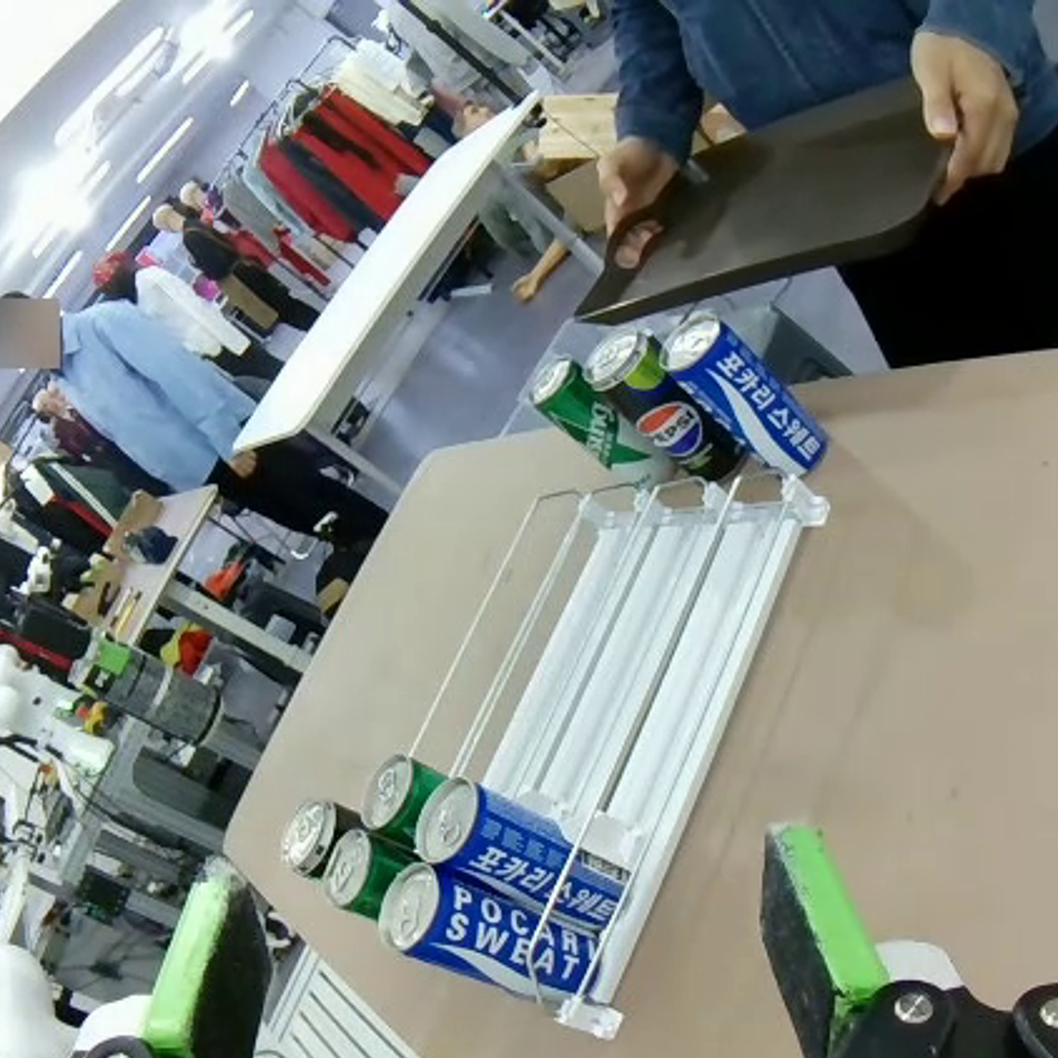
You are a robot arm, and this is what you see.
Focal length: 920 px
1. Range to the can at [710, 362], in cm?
58.0cm from the camera.
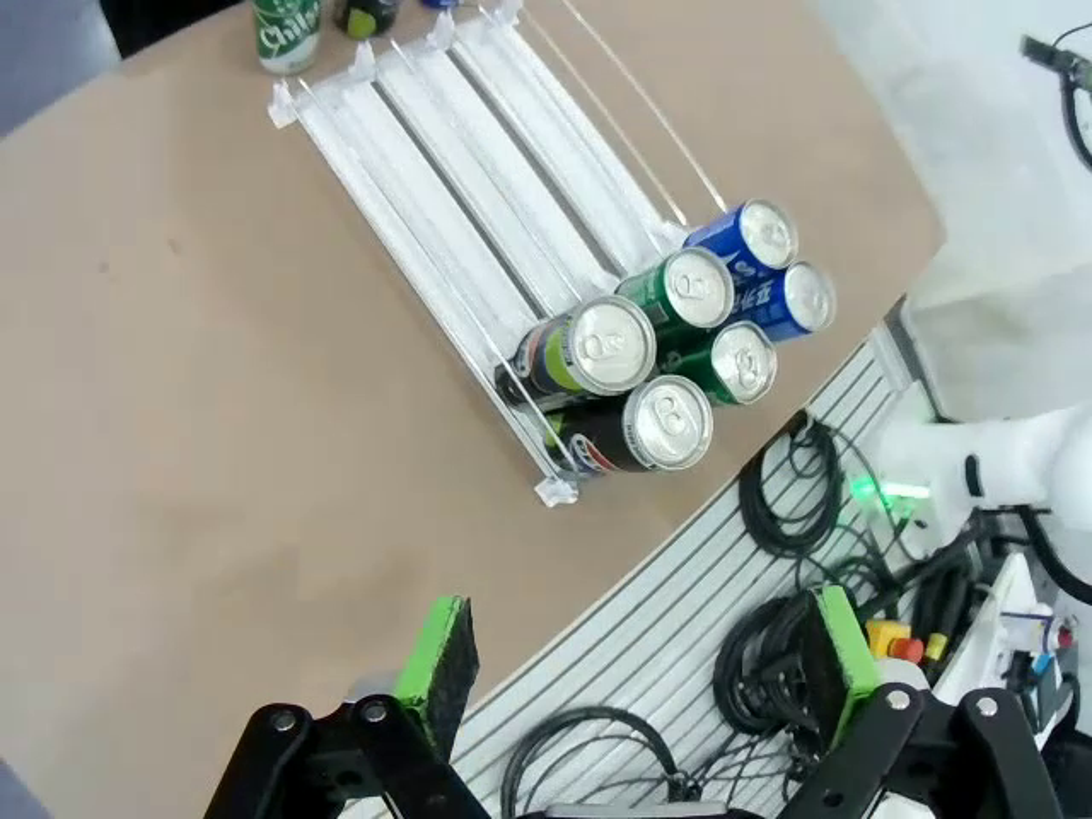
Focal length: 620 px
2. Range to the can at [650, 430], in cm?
33.7cm from the camera.
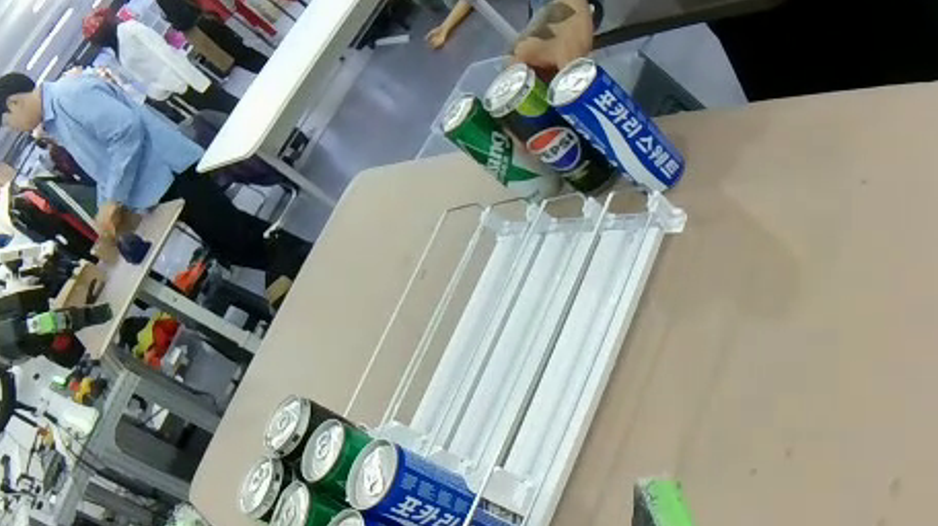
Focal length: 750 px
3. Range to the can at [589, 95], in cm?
57.9cm from the camera.
